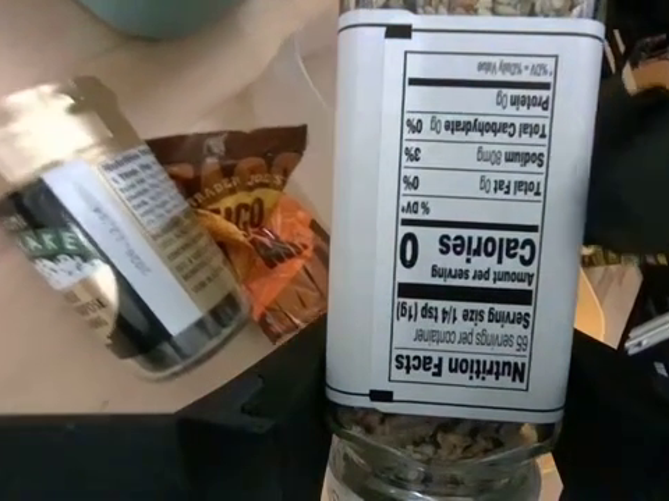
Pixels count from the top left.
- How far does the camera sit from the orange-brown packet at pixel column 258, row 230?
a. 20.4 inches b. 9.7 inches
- b.
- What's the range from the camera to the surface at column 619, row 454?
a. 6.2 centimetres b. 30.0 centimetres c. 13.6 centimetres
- a.
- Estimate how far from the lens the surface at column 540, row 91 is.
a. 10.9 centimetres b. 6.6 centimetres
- b.
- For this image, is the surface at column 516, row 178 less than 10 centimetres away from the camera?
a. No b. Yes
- b.
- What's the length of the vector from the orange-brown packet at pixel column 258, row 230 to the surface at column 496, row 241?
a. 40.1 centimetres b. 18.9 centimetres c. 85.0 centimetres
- b.
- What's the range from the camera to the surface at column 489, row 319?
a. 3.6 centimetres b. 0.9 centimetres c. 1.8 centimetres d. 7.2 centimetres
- d.
